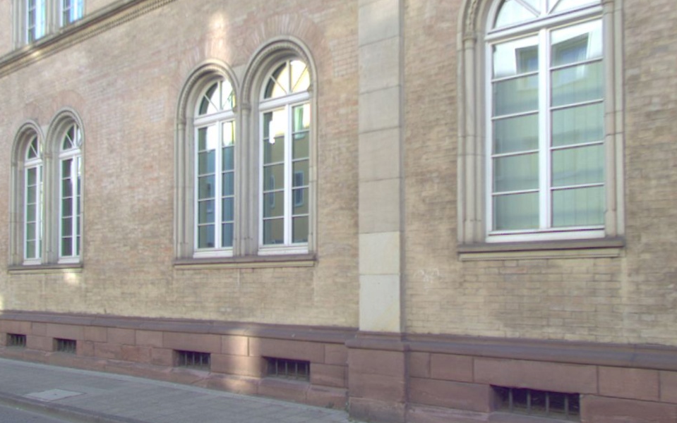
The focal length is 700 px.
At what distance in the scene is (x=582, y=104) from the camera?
668cm

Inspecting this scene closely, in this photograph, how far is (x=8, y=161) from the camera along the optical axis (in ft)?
45.3

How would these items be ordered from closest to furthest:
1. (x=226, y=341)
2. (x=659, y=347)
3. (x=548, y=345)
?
(x=659, y=347), (x=548, y=345), (x=226, y=341)

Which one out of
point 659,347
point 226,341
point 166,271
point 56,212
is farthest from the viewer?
point 56,212

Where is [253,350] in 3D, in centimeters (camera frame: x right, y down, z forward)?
(-111, 176, 900)

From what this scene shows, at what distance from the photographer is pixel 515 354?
21.2 ft

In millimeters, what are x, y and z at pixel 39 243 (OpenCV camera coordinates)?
(-5859, 607, 13377)

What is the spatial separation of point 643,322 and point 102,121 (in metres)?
9.03

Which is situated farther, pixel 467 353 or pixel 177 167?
pixel 177 167

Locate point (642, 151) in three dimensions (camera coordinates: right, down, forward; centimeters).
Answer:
(248, -46, 603)

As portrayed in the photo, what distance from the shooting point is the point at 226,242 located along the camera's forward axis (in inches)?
397

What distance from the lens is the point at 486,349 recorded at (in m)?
6.67

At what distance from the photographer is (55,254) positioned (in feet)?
41.9

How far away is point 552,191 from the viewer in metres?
6.72

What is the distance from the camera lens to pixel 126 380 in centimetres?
1047

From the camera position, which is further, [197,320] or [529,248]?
[197,320]

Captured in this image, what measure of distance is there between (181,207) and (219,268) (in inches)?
49.8

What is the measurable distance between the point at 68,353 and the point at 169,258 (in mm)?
3408

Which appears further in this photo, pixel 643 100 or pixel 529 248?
pixel 529 248

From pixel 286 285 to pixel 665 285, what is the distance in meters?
4.44

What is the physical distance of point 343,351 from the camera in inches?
318

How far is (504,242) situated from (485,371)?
3.92ft

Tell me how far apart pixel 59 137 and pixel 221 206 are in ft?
15.6
